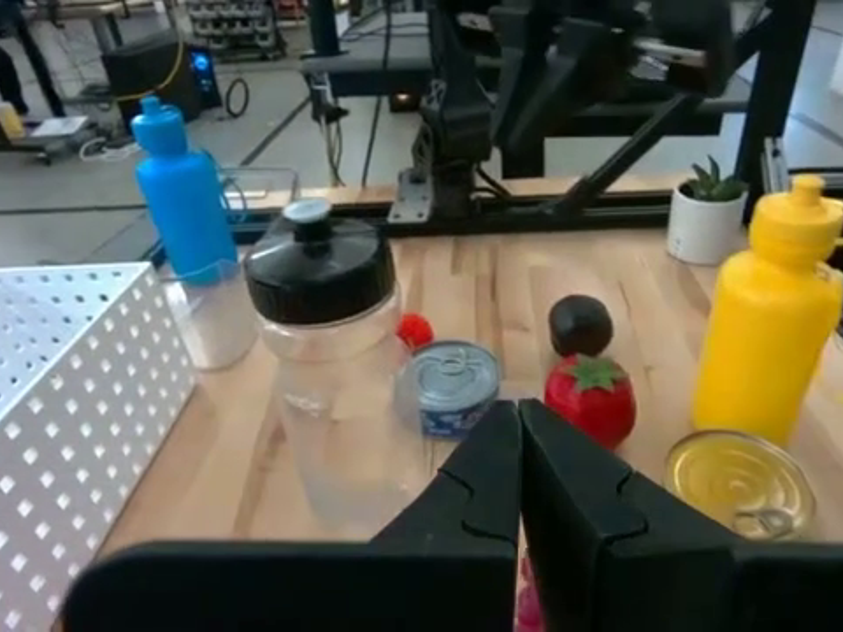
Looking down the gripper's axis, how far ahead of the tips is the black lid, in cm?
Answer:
Around 13.8 cm
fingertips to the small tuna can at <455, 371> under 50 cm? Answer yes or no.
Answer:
Yes
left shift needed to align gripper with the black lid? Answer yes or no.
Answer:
Yes
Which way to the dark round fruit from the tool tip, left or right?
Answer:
Right
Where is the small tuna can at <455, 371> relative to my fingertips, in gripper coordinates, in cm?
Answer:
2.0 cm left, 13.7 cm down and 31.6 cm forward
